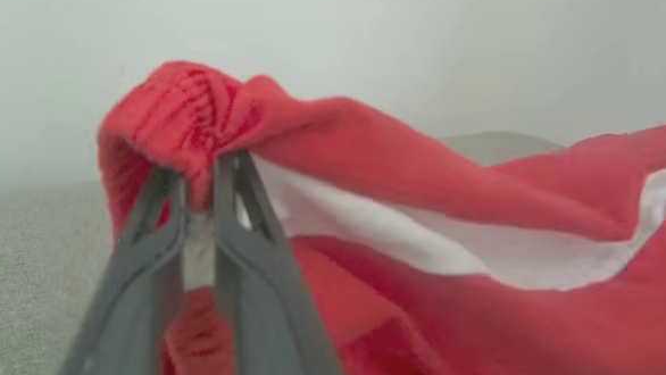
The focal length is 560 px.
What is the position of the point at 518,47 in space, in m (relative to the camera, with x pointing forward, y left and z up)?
(0.872, -0.265, 0.207)

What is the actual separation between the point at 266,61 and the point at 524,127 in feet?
1.703

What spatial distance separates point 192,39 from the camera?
537 mm

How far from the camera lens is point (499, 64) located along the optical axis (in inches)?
34.04

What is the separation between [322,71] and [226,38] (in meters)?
0.142

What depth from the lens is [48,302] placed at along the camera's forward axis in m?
0.269

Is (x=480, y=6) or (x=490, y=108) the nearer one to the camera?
(x=480, y=6)

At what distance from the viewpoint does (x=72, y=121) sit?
495mm

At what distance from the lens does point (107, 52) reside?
48.7 cm

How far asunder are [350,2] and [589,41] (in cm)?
50.6

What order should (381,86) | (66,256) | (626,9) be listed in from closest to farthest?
(66,256) → (381,86) → (626,9)

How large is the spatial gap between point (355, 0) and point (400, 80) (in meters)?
0.147

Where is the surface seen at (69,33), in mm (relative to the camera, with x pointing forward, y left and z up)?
(456, 237, 141)

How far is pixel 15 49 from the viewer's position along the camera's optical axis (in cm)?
43.0

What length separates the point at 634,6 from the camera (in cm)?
100.6

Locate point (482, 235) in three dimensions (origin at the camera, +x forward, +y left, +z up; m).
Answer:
(0.184, -0.044, -0.014)

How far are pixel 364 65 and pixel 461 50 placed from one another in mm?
171

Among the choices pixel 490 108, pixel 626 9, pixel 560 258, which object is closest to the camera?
pixel 560 258

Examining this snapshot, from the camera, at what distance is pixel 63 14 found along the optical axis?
44.3cm

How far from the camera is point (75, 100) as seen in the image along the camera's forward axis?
0.488 m

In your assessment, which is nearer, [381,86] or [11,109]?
[11,109]

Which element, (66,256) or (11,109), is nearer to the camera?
(66,256)

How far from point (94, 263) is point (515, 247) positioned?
0.230 metres
